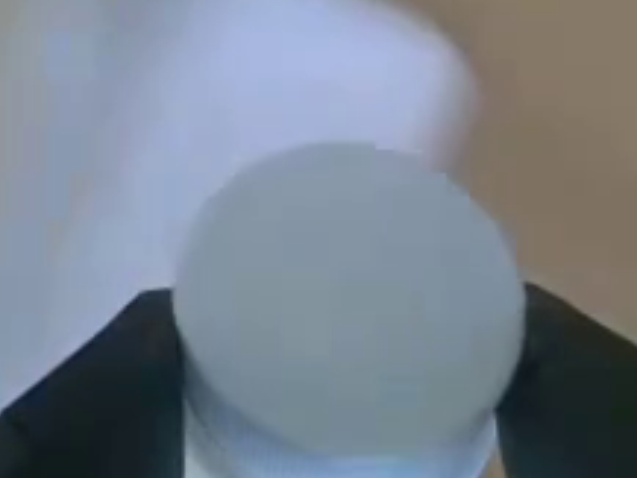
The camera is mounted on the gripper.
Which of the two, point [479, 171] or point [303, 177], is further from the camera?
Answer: Point [479, 171] is further away.
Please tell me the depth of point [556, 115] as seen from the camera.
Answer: Close to 343 millimetres.
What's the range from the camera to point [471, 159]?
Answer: 363 millimetres from the camera.
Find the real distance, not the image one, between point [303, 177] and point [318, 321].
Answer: Around 16 millimetres.
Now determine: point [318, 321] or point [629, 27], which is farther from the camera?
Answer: It's point [629, 27].
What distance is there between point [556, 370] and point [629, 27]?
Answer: Straight line: 262 millimetres.
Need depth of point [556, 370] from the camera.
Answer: Somewhere near 89 millimetres.
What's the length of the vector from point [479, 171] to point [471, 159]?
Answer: The distance is about 5 millimetres.
